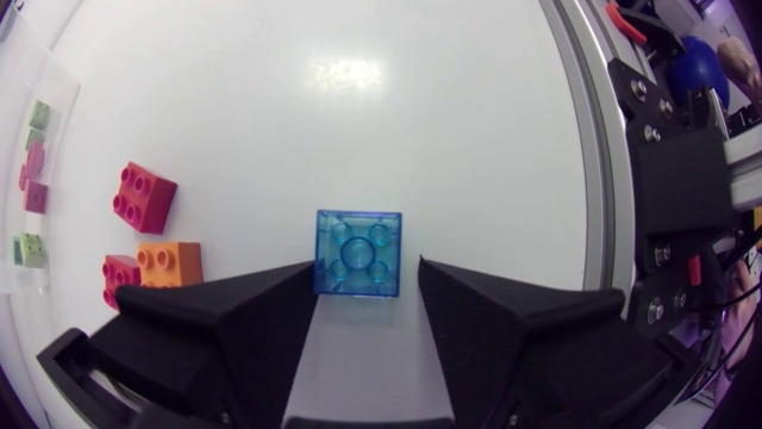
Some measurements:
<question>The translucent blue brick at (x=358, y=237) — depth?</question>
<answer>100 millimetres</answer>
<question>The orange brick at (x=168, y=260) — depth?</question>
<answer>95 millimetres</answer>
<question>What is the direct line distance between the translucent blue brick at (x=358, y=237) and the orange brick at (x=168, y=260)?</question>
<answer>89 millimetres</answer>
